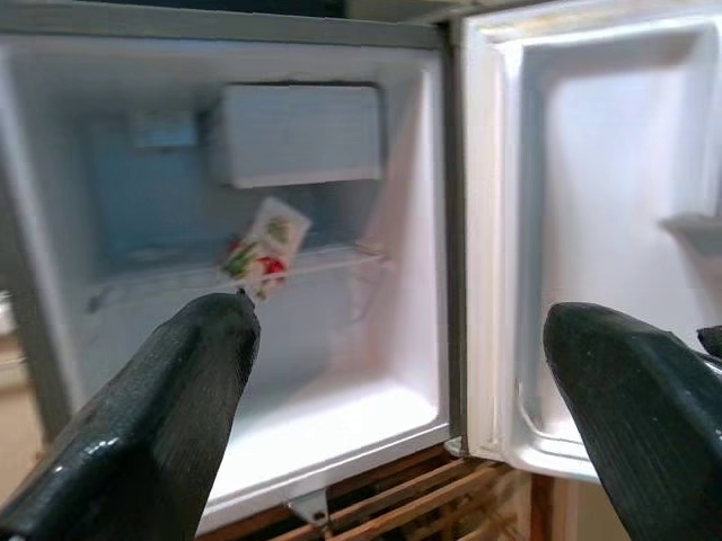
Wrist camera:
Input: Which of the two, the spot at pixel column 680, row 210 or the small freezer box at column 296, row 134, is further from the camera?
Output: the small freezer box at column 296, row 134
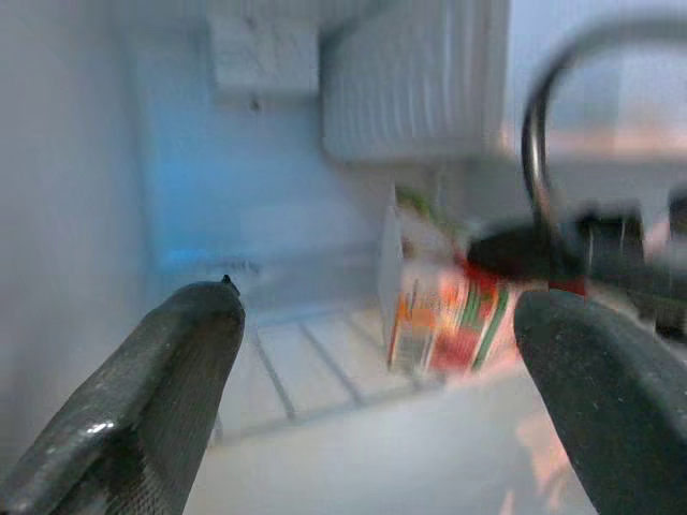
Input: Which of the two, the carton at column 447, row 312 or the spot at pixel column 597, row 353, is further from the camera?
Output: the carton at column 447, row 312
